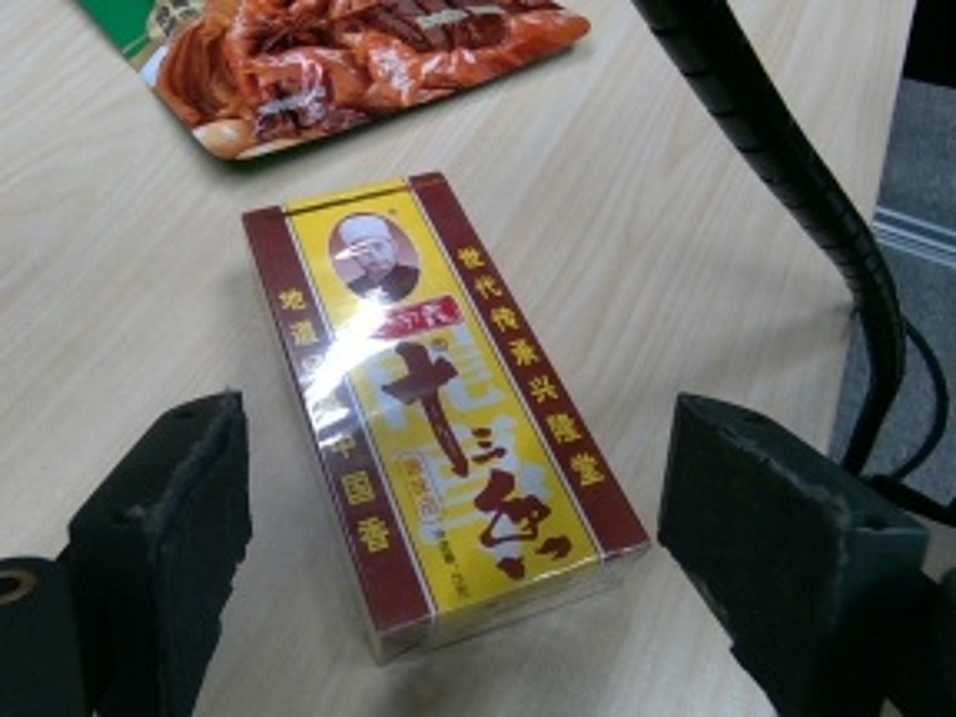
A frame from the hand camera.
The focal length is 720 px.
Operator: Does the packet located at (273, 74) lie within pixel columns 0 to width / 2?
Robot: Yes
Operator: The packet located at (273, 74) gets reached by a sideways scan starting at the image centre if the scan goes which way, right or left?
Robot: Left
